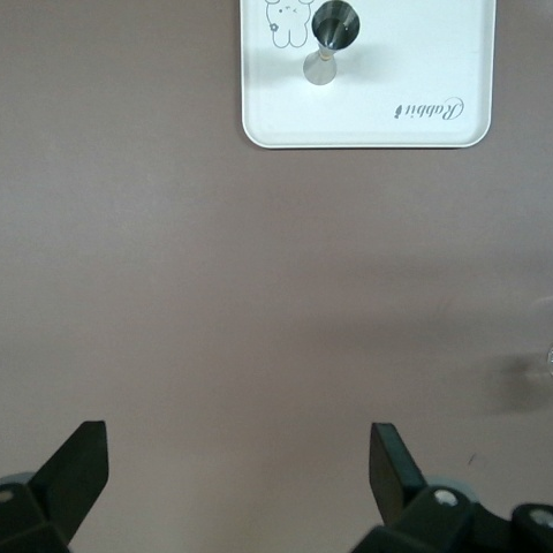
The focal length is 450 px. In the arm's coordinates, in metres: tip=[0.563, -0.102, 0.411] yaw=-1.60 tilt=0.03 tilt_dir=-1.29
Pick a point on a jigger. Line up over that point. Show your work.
Jigger: pixel (335, 22)
Spot straight below the gripper: (251, 303)
Error right in the picture ≈ 0.092 m
Error up in the picture ≈ 0.292 m
Picture right, in the arm's axes = (cos(yaw), sin(yaw)) = (cos(-1.60), sin(-1.60)) = (-0.029, -1.000)
Picture up, in the arm's axes = (-sin(yaw), cos(yaw)) = (1.000, -0.029)
Move = error right × picture right + error up × picture up = 0.092 × (-0.029, -1.000) + 0.292 × (1.000, -0.029) = (0.289, -0.100) m
Goal = tip + move = (0.563, -0.102) + (0.289, -0.100) = (0.852, -0.202) m
Length of the move = √(0.289² + (-0.100)²) = 0.306 m
Lined up to begin with (within 0.02 m)? 0.306 ≥ 0.02, so no
